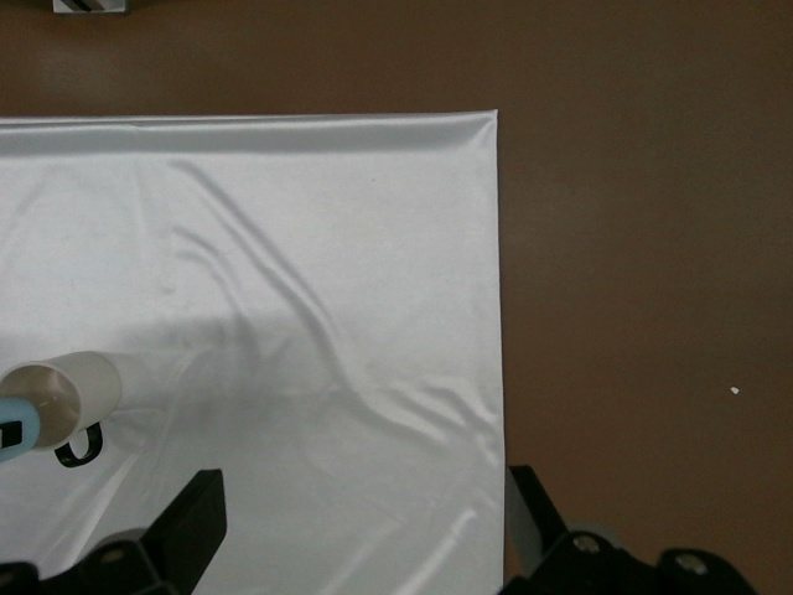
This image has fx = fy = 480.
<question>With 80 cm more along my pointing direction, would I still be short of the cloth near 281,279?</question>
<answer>nope</answer>
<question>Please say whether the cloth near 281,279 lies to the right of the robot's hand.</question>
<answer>nope</answer>
